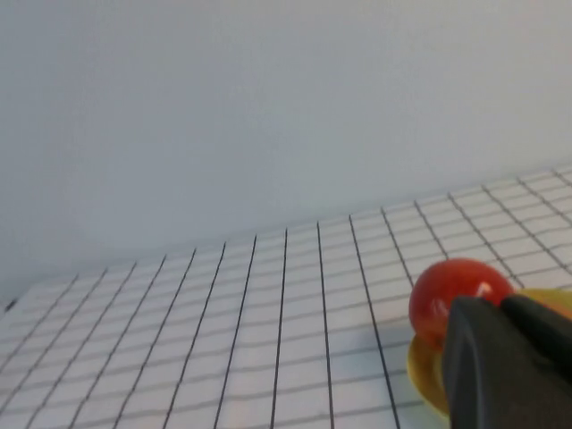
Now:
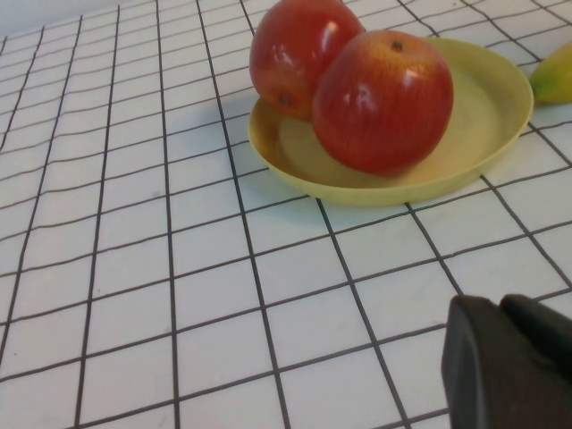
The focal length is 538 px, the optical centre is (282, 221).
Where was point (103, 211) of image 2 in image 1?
[275, 423]
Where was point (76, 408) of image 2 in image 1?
out of view
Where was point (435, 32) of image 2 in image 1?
out of view
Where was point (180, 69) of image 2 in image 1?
[340, 293]
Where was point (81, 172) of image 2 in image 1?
[257, 383]
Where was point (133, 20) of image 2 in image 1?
[299, 243]
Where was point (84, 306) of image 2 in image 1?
out of view
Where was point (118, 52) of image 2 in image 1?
[286, 272]
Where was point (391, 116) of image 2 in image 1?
hidden
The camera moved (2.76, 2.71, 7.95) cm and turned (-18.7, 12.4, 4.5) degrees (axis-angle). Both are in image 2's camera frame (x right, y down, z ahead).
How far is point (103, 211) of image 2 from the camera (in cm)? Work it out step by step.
In image 1: (275, 423)
Lens distortion: small
Corrected for the turn = (275, 423) rotated by (18.7, -12.4, -4.5) degrees = (168, 245)
Parallax in x = 168 − 103 = 65 px
Pixels from centre = 168 − 282 = -114 px
Depth = (focal length × move right − pixels from centre × move ahead) ÷ parallax = (538 × 2.76 − (-114) × 7.95) ÷ 65 = (1484.88 − (-906.3)) ÷ 65 = 2391.18 ÷ 65 = 36.8 cm
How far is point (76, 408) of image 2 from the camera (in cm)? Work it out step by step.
In image 1: out of view, so can't triangulate
Depth by eye ≈ 26.2 cm
